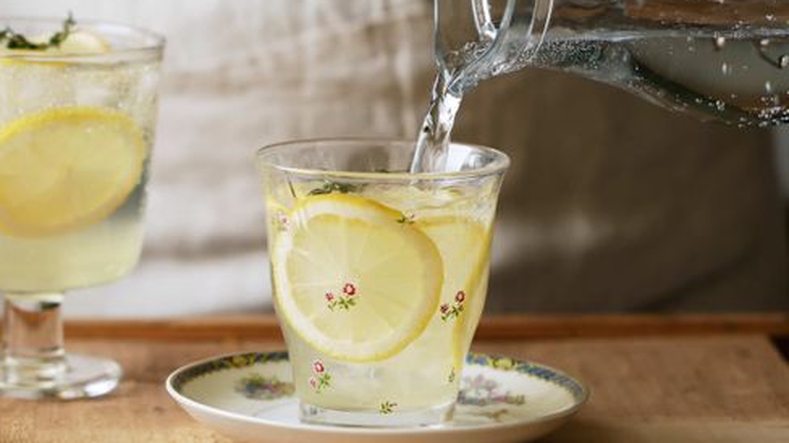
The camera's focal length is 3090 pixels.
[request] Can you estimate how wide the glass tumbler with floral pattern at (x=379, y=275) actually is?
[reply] About 9.4 cm.
